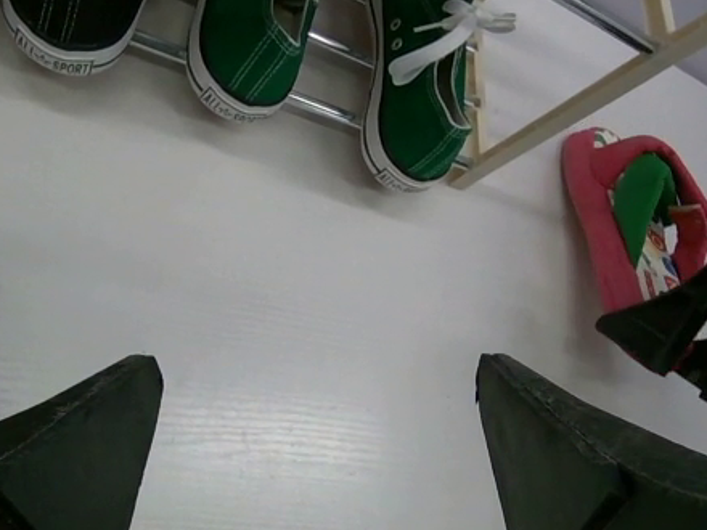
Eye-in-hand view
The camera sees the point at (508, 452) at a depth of 126 mm.
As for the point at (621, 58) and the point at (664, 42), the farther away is the point at (621, 58).
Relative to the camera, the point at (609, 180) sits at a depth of 544 mm.
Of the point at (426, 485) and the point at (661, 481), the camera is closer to the point at (661, 481).
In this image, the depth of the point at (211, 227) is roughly 397 mm.
